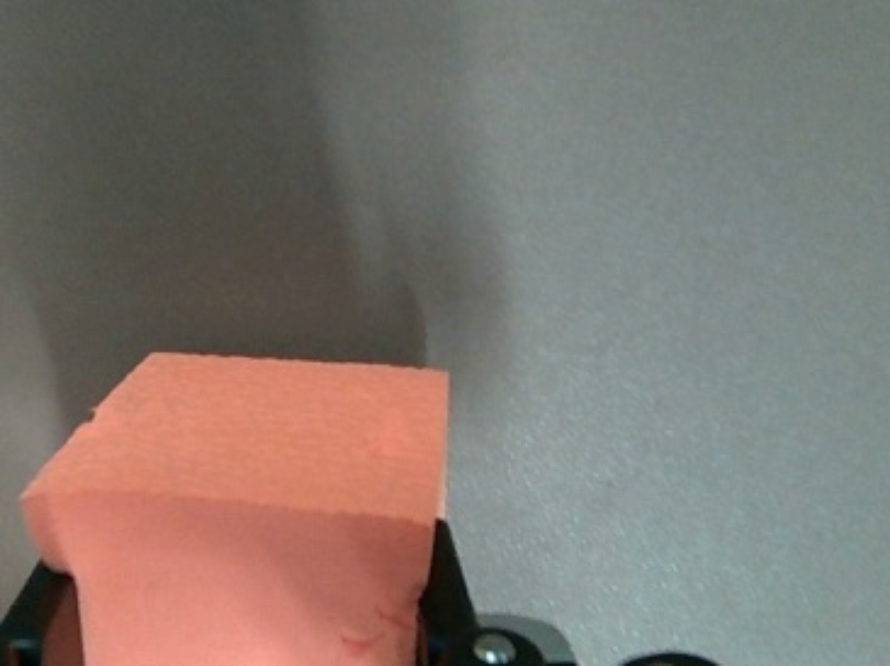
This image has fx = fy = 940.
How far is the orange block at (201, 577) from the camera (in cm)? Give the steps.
Actual size ~ 4.9 cm
Edges: (74, 577), (424, 577)
Size in the image = 424 - 74 = 350 px
Depth = focal length * actual size / size in the image = 940 * 4.9 / 350 = 13.2 cm
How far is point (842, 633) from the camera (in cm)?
19.2
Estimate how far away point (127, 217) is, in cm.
19.7
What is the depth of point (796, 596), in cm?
19.2
